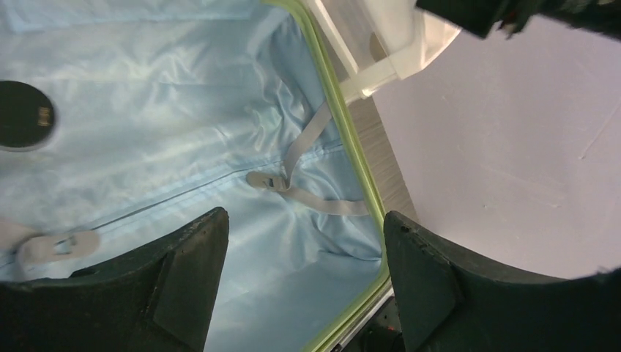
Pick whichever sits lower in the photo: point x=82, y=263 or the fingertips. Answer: point x=82, y=263
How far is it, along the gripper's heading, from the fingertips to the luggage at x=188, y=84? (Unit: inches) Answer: 11.1 inches
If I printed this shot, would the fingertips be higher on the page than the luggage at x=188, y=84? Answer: no
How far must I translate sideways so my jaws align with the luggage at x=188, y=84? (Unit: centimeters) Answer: 16.0 centimeters left
